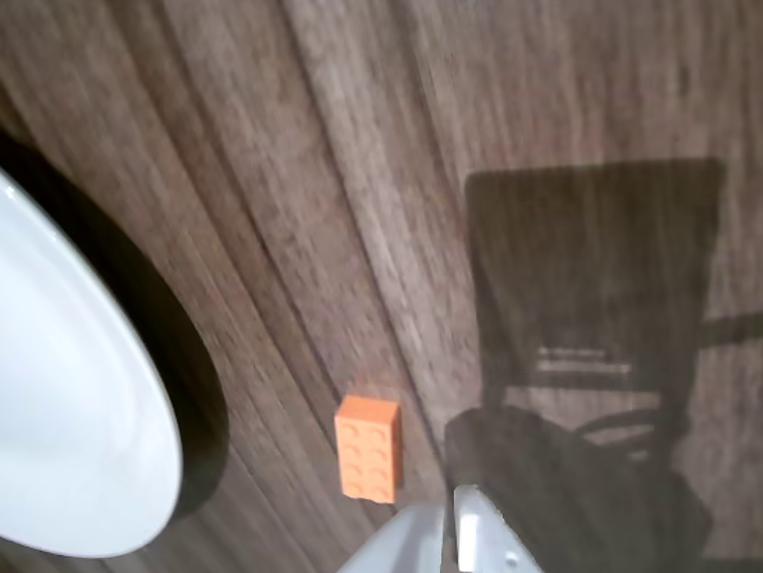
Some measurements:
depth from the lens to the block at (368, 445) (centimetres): 15
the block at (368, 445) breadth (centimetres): 2
